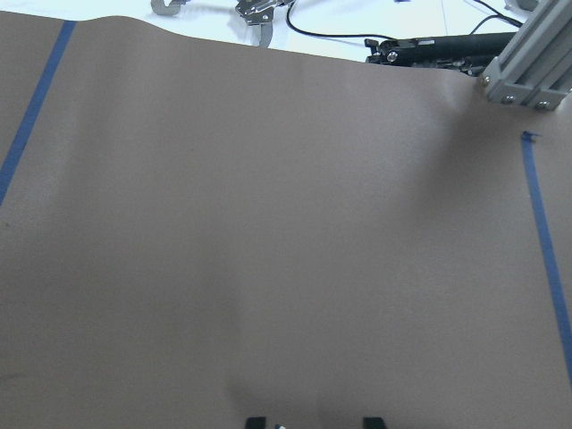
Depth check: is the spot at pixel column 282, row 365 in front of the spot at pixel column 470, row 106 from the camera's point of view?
yes
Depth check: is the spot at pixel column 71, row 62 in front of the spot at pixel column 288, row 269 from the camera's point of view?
no
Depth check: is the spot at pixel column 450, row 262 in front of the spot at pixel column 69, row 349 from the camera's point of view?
no
